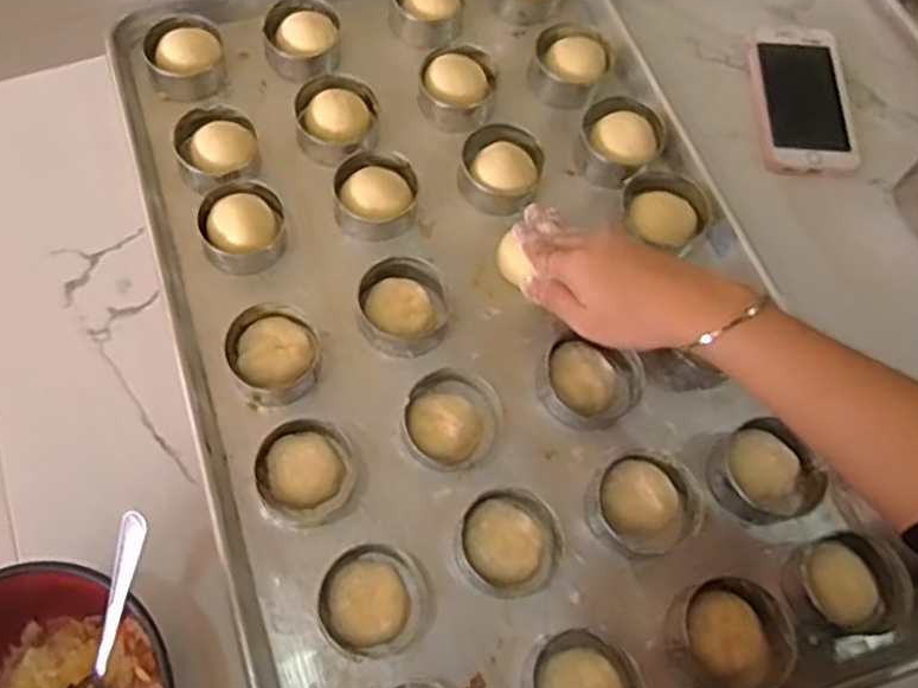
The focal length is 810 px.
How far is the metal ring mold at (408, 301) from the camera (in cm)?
55.5
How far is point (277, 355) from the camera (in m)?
0.528
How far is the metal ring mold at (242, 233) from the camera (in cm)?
57.5
